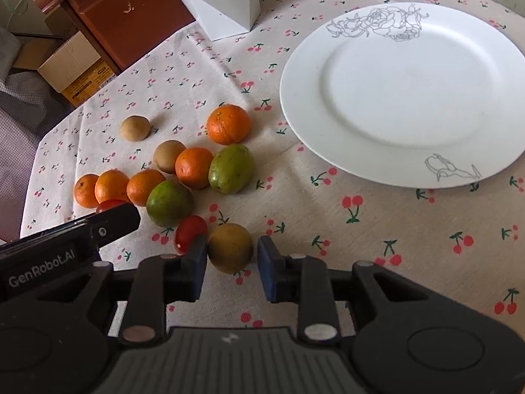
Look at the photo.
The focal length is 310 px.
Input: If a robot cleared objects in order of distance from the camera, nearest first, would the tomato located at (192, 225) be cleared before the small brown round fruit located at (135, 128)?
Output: yes
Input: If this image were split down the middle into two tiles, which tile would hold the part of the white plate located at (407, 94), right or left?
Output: right
